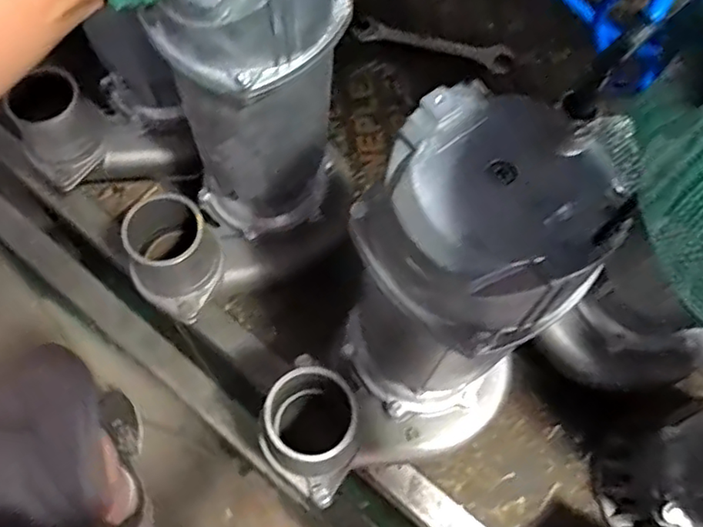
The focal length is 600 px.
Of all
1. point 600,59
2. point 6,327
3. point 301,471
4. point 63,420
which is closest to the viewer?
point 600,59

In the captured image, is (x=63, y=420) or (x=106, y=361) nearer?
(x=63, y=420)

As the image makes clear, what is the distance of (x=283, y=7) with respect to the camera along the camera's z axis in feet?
1.210

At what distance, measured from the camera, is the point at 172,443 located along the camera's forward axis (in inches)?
52.88

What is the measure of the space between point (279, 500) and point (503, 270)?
3.989 feet

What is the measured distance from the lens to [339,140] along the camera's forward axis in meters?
0.773

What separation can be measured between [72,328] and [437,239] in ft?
4.714

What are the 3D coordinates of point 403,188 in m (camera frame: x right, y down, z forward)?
(0.026, -0.037, 0.300)

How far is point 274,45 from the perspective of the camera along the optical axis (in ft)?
1.268

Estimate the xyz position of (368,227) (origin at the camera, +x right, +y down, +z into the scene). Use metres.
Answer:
(0.010, -0.021, 0.353)

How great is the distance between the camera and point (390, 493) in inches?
23.91

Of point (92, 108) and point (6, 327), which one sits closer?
point (92, 108)

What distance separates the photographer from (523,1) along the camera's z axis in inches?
33.26

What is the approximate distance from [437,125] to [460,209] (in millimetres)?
50

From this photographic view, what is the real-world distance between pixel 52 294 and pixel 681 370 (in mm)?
1422

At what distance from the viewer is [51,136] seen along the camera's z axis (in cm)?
61.2

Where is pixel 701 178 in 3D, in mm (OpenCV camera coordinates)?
(98, -24, 174)

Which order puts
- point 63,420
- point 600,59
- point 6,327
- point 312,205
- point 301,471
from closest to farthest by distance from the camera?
point 600,59
point 301,471
point 312,205
point 63,420
point 6,327

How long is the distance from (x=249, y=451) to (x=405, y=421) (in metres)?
0.175

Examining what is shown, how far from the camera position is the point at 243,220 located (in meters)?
0.604

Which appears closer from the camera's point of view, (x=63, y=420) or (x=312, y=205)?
(x=312, y=205)

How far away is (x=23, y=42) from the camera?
0.289 metres

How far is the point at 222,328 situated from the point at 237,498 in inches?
32.42
